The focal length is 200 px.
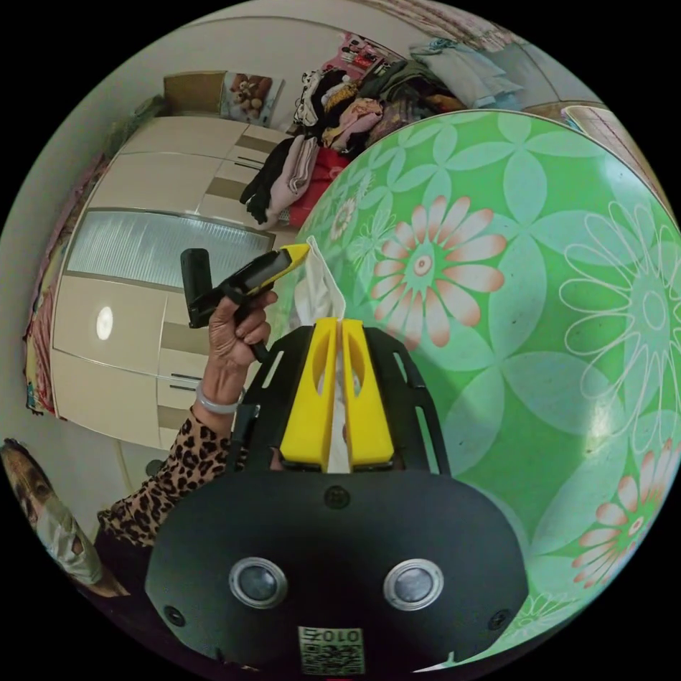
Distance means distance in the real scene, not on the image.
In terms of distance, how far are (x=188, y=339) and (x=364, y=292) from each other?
3.579ft

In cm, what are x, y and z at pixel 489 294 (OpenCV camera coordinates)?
(8.3, -2.6, 9.2)

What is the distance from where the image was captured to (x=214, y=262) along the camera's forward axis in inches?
37.43

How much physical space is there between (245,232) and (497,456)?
134.0 cm

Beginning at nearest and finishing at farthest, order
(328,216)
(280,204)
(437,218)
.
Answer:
(437,218) → (328,216) → (280,204)

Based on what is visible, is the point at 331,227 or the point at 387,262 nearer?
the point at 387,262

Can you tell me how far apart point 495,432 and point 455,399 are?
0.099 feet

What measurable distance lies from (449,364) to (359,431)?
0.076m

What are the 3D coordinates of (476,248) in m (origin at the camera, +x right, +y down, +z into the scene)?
(0.084, -0.058, 0.100)

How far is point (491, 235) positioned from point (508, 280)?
3.3 cm

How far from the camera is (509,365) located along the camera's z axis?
0.078 meters

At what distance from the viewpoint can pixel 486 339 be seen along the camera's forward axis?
0.091m

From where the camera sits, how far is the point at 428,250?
135 millimetres

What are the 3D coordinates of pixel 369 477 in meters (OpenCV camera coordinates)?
(0.008, 0.038, 0.047)

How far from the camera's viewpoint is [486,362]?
8.9 centimetres

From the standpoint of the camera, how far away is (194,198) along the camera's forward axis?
84.5 cm

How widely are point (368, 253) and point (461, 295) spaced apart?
0.423 ft

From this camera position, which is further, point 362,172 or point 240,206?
point 240,206

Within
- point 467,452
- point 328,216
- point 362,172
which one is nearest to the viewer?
point 467,452

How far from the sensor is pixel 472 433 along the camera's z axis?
8.7cm

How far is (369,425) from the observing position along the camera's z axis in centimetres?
6.7

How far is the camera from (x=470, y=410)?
9.1 centimetres

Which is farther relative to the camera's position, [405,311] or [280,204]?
[280,204]
